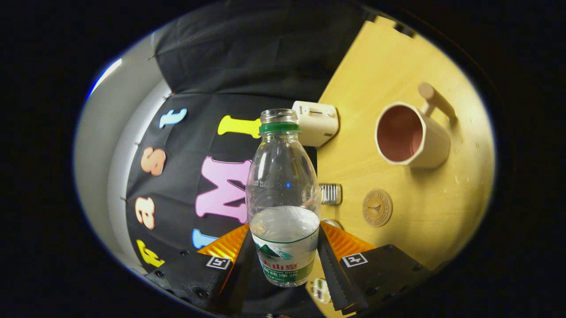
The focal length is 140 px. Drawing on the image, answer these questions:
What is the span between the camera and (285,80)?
2.669ft

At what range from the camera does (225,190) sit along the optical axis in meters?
0.629

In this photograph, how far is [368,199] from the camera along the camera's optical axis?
302 mm

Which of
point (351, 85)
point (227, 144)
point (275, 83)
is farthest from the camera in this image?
point (275, 83)

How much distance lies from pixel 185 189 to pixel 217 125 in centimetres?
47.4

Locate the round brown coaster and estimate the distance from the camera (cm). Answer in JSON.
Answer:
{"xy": [377, 207], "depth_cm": 26.4}

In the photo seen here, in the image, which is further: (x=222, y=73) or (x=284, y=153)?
(x=222, y=73)

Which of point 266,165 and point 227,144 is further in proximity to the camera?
point 227,144

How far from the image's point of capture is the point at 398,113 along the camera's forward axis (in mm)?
144

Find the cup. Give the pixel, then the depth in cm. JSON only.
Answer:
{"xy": [409, 134], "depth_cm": 16.5}

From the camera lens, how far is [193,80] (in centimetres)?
77.7

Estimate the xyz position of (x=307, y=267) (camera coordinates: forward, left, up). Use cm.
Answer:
(11.0, -2.1, -12.0)

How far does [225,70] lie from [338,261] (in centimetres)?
115.5

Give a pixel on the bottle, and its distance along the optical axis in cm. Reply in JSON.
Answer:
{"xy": [283, 199], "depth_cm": 9.7}

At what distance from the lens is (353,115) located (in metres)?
0.411

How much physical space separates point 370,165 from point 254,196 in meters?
0.320

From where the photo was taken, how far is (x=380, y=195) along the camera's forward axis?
0.867 ft

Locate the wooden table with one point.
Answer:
(398, 66)

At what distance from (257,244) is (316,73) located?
1.006m

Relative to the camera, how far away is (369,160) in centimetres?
32.7

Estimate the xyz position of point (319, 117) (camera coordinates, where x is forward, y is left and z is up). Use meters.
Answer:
(0.443, -0.103, 0.176)
